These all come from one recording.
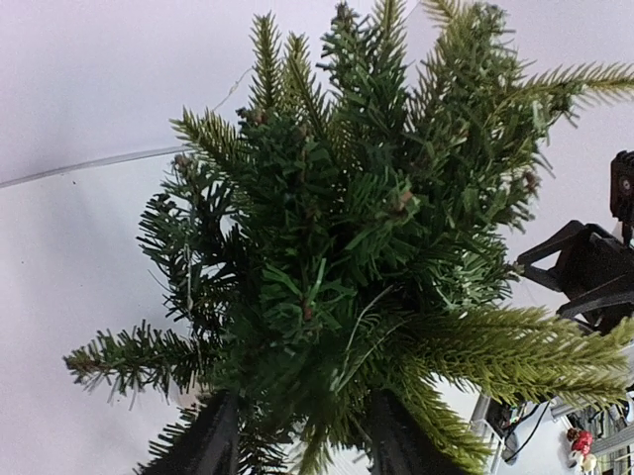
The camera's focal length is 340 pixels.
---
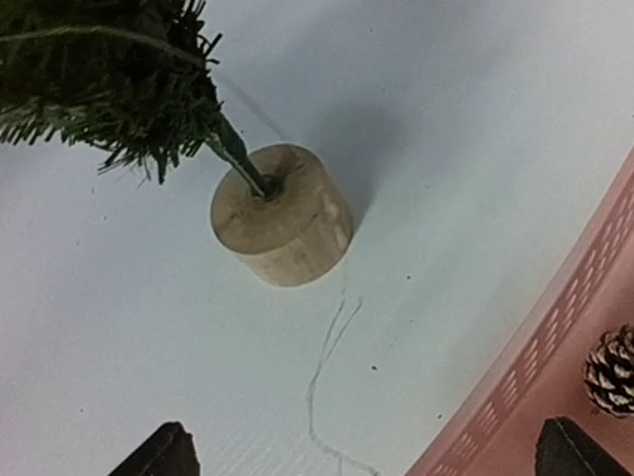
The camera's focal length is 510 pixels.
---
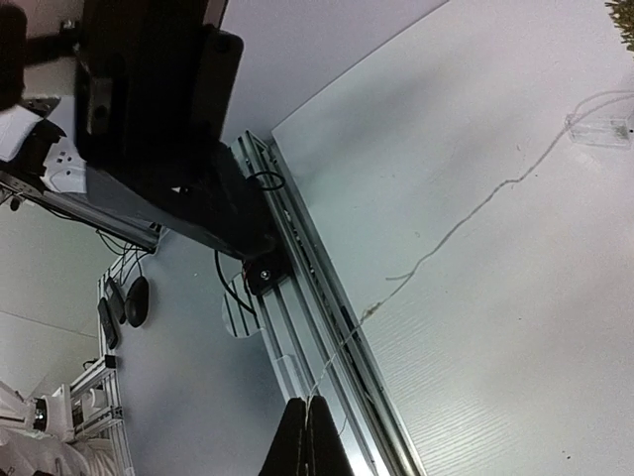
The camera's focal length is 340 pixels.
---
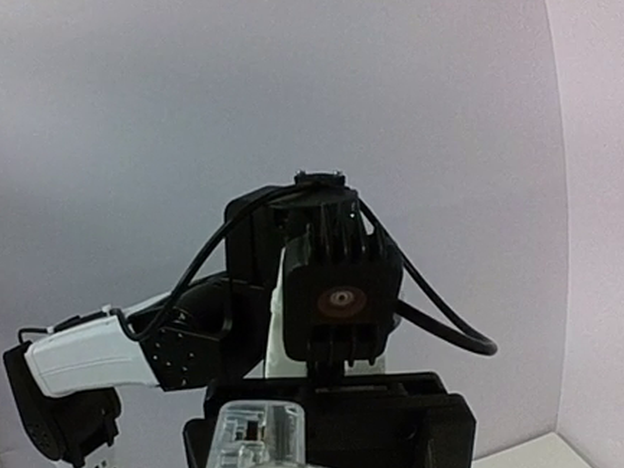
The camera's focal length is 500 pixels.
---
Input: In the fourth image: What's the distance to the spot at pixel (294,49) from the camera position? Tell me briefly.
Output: Depth: 25 inches.
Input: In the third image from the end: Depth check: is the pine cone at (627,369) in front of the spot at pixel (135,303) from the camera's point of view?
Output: Yes
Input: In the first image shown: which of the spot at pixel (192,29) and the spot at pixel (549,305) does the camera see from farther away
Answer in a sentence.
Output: The spot at pixel (549,305) is further.
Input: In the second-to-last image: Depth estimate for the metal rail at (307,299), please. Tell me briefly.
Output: 17 inches or so.
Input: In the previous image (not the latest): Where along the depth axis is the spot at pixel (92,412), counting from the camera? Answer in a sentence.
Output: It's about 24 inches away.
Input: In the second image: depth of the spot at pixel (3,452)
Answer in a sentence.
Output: It's 13 inches away.
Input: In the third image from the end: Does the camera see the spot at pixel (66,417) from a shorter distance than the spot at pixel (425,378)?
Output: No
